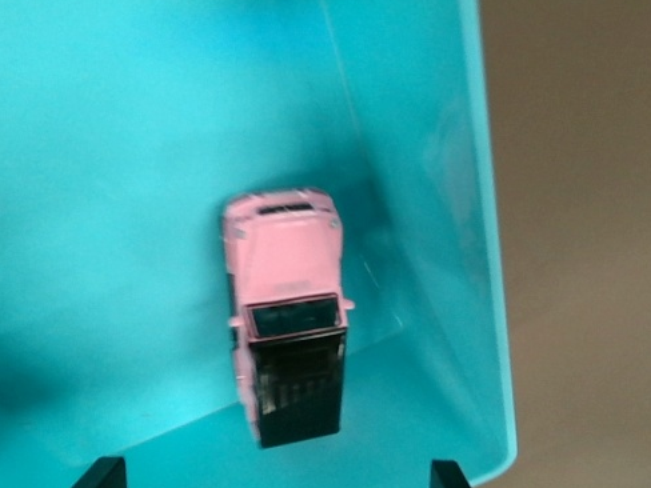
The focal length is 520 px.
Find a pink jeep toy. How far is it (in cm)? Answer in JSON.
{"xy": [283, 234], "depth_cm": 20.3}
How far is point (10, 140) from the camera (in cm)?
19.1
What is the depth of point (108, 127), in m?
0.197
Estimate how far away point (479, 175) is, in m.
0.147
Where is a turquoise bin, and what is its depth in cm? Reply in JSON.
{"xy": [82, 108], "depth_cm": 19.1}
